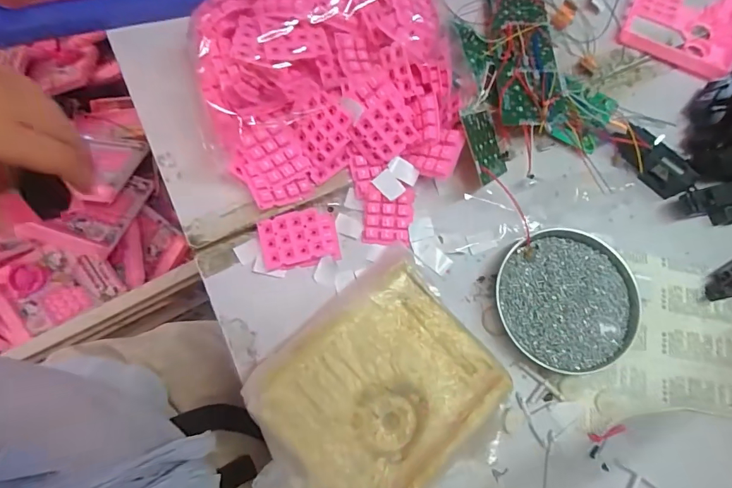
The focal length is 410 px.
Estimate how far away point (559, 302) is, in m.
0.393
